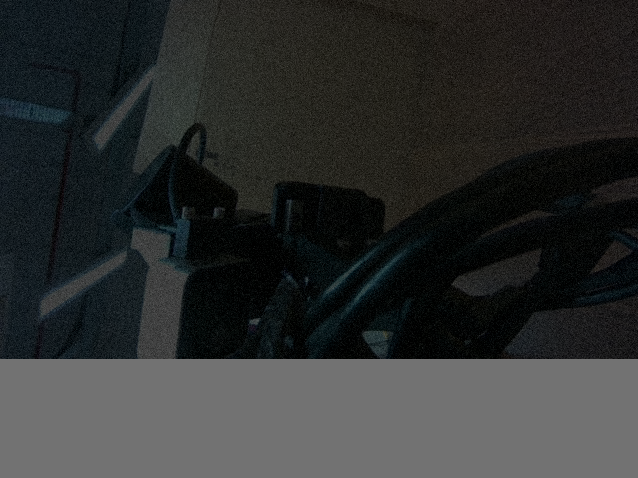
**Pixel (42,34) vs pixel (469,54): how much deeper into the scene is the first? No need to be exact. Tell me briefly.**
Subtracting the depth of pixel (469,54) from that of pixel (42,34) gives 2.0 metres.

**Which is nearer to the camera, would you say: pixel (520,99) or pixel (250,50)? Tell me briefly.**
Of pixel (520,99) and pixel (250,50), the one in front from the camera's view is pixel (520,99).

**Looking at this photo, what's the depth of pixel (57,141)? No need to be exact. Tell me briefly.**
Measured from the camera, pixel (57,141) is 2.9 metres away.

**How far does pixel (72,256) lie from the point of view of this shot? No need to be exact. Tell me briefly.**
The camera sees pixel (72,256) at a depth of 3.1 metres.

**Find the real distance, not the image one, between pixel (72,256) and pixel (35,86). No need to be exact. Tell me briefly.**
distance from pixel (72,256) to pixel (35,86) is roughly 1.6 metres

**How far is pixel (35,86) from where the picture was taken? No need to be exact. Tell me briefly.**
From the viewpoint of this photo, pixel (35,86) is 2.8 metres away.

